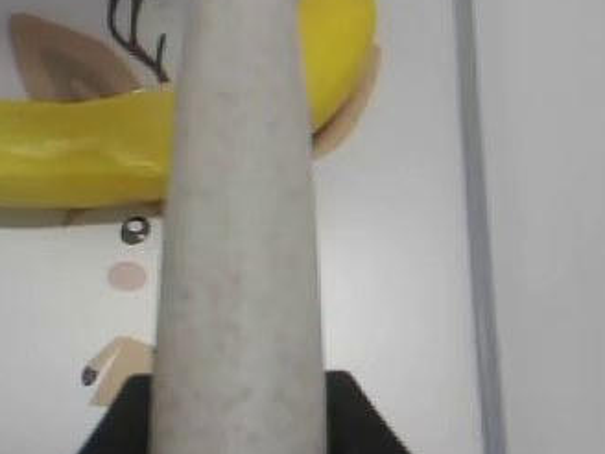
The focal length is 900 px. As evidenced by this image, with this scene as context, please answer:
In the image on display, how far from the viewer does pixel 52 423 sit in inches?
11.32

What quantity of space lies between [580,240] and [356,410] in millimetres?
248

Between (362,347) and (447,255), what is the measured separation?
0.152 ft

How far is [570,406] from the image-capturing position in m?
0.31

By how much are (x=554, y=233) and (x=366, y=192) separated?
70mm

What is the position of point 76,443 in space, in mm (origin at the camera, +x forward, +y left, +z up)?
(286, 73, -70)

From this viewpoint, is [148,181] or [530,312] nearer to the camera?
[148,181]

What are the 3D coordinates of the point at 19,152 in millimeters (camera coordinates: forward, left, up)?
(286, 90, 24)

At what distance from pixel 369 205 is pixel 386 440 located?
0.23 metres

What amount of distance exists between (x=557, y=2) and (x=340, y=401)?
29.8cm

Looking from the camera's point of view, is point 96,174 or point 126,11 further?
point 126,11

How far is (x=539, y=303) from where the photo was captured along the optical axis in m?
0.33

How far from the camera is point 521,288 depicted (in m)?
0.33

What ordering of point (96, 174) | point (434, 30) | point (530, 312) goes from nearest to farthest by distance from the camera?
point (96, 174) < point (530, 312) < point (434, 30)

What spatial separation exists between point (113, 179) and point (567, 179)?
16.7 centimetres

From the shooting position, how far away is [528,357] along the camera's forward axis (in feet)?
1.04

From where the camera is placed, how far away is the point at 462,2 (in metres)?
0.36

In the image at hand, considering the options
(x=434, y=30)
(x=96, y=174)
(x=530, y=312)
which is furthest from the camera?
(x=434, y=30)

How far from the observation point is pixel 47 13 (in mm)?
339

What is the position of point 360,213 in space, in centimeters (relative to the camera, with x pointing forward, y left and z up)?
(32.6, -2.1, 0.5)

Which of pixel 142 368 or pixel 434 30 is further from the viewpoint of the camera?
pixel 434 30

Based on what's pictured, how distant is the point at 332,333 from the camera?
12.16 inches

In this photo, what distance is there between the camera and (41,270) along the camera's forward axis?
11.99 inches
